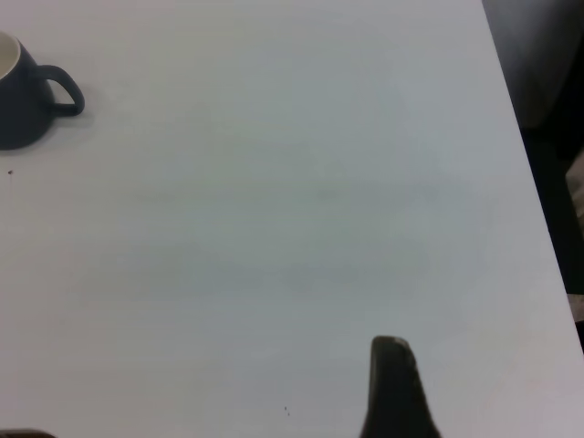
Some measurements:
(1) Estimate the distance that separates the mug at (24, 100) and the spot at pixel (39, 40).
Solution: 16.4 cm
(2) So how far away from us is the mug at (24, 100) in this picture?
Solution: 51.5 cm
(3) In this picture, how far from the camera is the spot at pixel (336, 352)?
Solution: 47.0 cm
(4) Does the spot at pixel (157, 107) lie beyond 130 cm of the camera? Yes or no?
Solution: no
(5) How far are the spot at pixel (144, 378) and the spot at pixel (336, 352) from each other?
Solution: 16.0 cm
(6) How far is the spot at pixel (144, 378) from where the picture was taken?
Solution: 45.7 cm
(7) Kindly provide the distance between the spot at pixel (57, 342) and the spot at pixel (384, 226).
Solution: 30.7 cm
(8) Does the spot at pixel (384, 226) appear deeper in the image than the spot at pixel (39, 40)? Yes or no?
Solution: no
